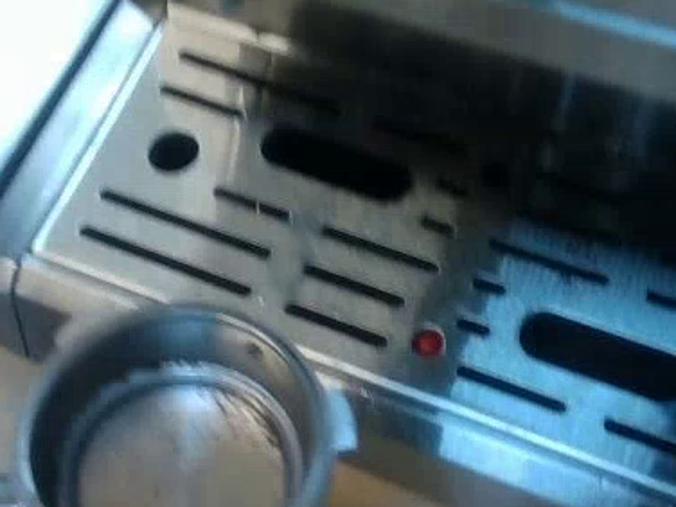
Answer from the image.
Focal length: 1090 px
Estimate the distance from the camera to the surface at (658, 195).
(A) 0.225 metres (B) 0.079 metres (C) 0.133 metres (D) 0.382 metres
(D)

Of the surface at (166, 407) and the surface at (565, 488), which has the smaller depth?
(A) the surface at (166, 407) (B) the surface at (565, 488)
(A)

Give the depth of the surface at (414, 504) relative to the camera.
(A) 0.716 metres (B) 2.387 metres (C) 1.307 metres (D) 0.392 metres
(D)

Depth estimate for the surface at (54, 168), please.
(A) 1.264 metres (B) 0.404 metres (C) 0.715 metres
(B)

